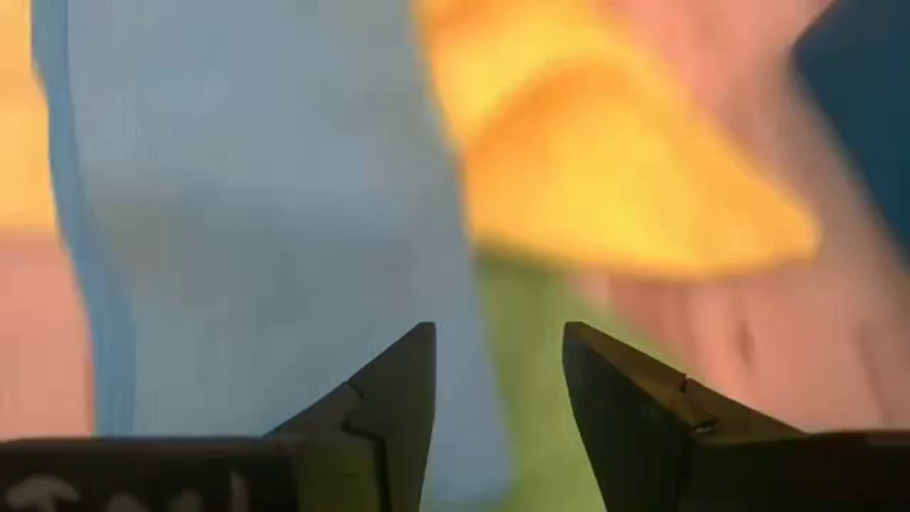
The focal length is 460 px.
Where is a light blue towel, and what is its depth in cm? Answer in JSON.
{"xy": [253, 175], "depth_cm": 20.0}
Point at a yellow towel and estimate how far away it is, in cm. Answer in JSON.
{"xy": [612, 184], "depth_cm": 19.8}
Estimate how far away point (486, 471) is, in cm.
18.7
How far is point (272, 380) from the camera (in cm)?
18.8
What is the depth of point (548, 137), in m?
0.199
